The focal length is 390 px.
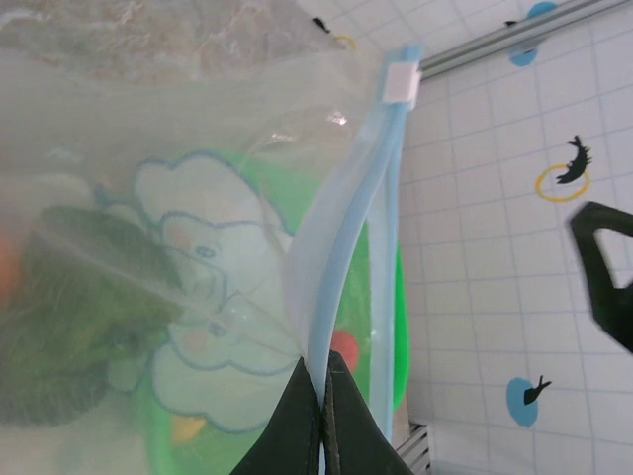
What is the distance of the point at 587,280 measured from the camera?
0.193 meters

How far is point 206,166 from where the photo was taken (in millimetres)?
398

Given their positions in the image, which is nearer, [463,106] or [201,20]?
[201,20]

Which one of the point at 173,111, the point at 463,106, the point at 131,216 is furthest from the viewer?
the point at 463,106

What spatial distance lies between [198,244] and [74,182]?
11.4 cm

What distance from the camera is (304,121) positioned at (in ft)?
1.720

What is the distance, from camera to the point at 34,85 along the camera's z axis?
29.0 cm

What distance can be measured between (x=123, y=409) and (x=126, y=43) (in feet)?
1.047

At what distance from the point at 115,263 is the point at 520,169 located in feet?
2.281

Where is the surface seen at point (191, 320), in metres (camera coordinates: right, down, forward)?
(-0.112, 0.073, 0.349)

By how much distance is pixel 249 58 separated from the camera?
1.615ft

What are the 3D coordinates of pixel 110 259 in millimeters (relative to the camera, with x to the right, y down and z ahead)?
(-162, 16, 304)

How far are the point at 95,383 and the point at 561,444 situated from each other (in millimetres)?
724

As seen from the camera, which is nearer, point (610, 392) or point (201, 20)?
point (201, 20)

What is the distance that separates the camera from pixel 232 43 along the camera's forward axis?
471 millimetres

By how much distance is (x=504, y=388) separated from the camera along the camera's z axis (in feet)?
2.305

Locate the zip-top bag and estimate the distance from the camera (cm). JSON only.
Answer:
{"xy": [198, 287], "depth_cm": 36.1}

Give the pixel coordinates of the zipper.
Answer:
[341, 247]

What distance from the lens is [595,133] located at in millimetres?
653
